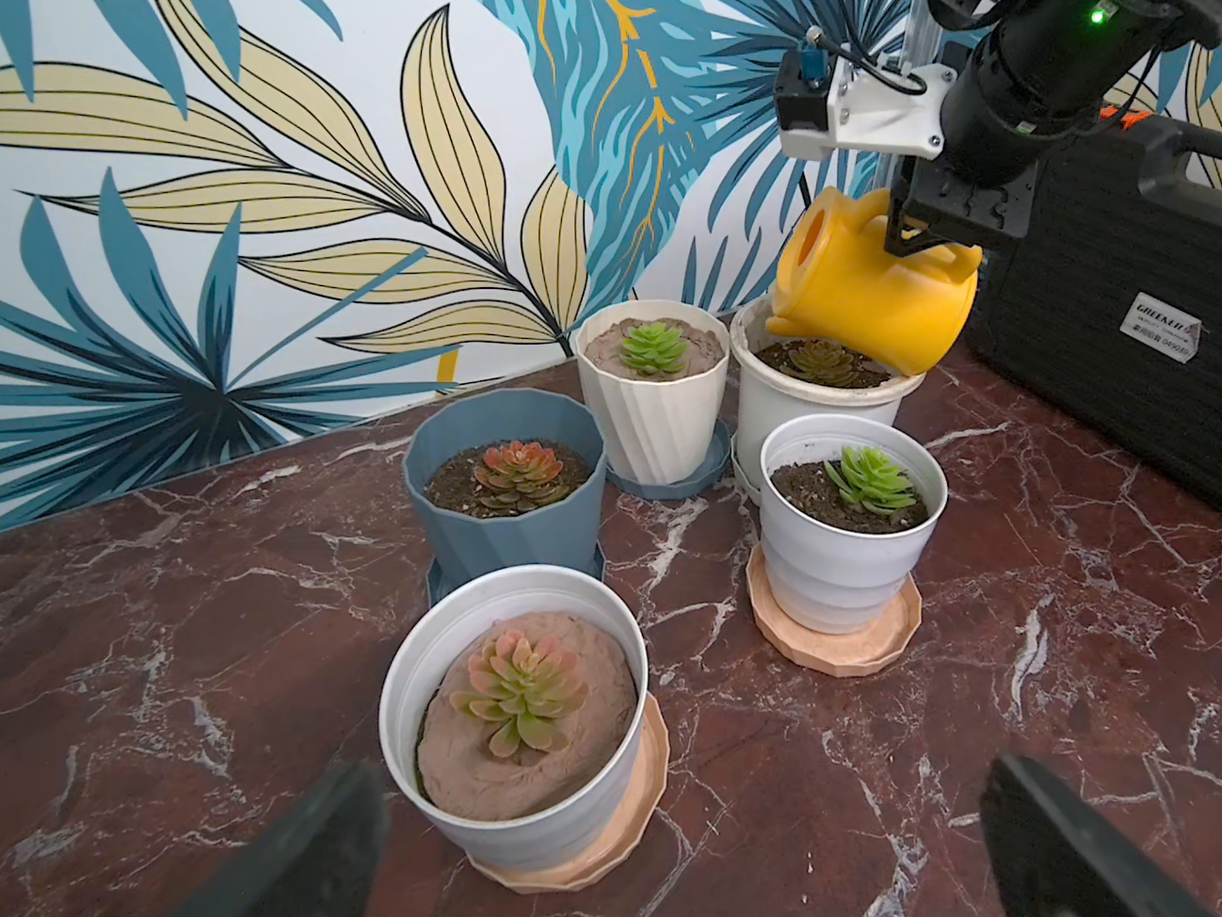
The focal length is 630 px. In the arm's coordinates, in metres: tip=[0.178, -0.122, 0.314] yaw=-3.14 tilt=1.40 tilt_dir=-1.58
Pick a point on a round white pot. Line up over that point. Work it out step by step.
Round white pot: pixel (797, 432)
Where the gripper would land: below the picture
Gap right in the picture ≈ 0.107 m
Gap up in the picture ≈ 0.349 m
Picture right, in the arm's axes = (cos(yaw), sin(yaw)) = (cos(-3.14), sin(-3.14)) = (-1.000, -0.002)
Picture up, in the arm's axes = (-sin(yaw), cos(yaw)) = (0.002, -1.000)
Move = gap right * picture right + gap up * picture up = 0.107 * (-1.000, -0.002) + 0.349 * (0.002, -1.000) = (-0.106, -0.349) m
New position = tip + move = (0.178, -0.122) + (-0.106, -0.349) = (0.072, -0.471) m
Length of the move = sqrt((-0.106)^2 + (-0.349)^2) = 0.365 m
Lined up already (within 0.02 m)? 0.365 >= 0.02, so no
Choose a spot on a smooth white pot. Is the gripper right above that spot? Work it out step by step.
Smooth white pot: pixel (542, 841)
Where the gripper would land: below the picture
Gap right in the picture ≈ -0.046 m
Gap up in the picture ≈ 0.078 m
Picture right, in the arm's axes = (cos(yaw), sin(yaw)) = (cos(-3.14), sin(-3.14)) = (-1.000, -0.002)
Picture up, in the arm's axes = (-sin(yaw), cos(yaw)) = (0.002, -1.000)
Move = gap right * picture right + gap up * picture up = -0.046 * (-1.000, -0.002) + 0.078 * (0.002, -1.000) = (0.046, -0.078) m
New position = tip + move = (0.178, -0.122) + (0.046, -0.078) = (0.224, -0.200) m
Length of the move = sqrt(0.046^2 + (-0.078)^2) = 0.091 m
Lined up (within 0.02 m)? 0.091 >= 0.02, so no
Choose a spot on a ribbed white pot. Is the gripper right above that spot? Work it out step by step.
Ribbed white pot: pixel (845, 567)
Where the gripper would land: below the picture
Gap right in the picture ≈ 0.124 m
Gap up in the picture ≈ 0.235 m
Picture right, in the arm's axes = (cos(yaw), sin(yaw)) = (cos(-3.14), sin(-3.14)) = (-1.000, -0.002)
Picture up, in the arm's axes = (-sin(yaw), cos(yaw)) = (0.002, -1.000)
Move = gap right * picture right + gap up * picture up = 0.124 * (-1.000, -0.002) + 0.235 * (0.002, -1.000) = (-0.124, -0.235) m
New position = tip + move = (0.178, -0.122) + (-0.124, -0.235) = (0.054, -0.357) m
Length of the move = sqrt((-0.124)^2 + (-0.235)^2) = 0.266 m
Lined up (within 0.02 m)? 0.266 >= 0.02, so no
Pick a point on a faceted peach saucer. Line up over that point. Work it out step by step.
Faceted peach saucer: pixel (591, 870)
Where the gripper would land: below the picture
Gap right in the picture ≈ -0.027 m
Gap up in the picture ≈ 0.099 m
Picture right, in the arm's axes = (cos(yaw), sin(yaw)) = (cos(-3.14), sin(-3.14)) = (-1.000, -0.002)
Picture up, in the arm's axes = (-sin(yaw), cos(yaw)) = (0.002, -1.000)
Move = gap right * picture right + gap up * picture up = -0.027 * (-1.000, -0.002) + 0.099 * (0.002, -1.000) = (0.027, -0.099) m
New position = tip + move = (0.178, -0.122) + (0.027, -0.099) = (0.205, -0.221) m
Length of the move = sqrt(0.027^2 + (-0.099)^2) = 0.103 m
Lined up already (within 0.02 m)? 0.103 >= 0.02, so no
